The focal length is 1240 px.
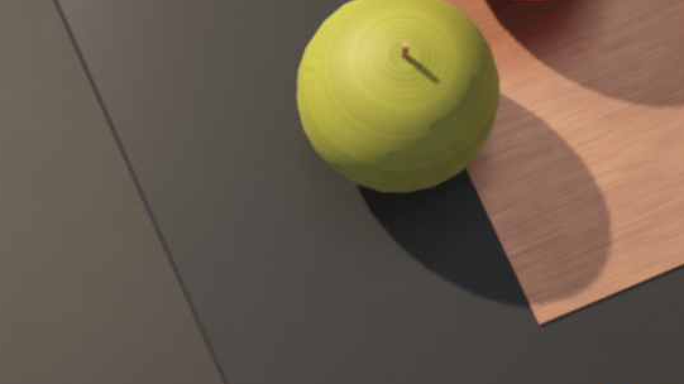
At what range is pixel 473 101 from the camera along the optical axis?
460 mm

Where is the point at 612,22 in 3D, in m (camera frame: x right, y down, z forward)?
(0.117, -0.074, 0.538)

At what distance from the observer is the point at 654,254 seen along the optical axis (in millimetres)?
509

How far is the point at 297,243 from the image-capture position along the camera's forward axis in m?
0.509

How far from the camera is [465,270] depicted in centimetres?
50.7

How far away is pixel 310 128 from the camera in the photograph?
0.476 meters

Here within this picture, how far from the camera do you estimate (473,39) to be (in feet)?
1.532

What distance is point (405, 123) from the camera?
452 millimetres

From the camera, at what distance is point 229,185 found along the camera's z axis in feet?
1.692

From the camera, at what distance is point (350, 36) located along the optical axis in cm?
46.0
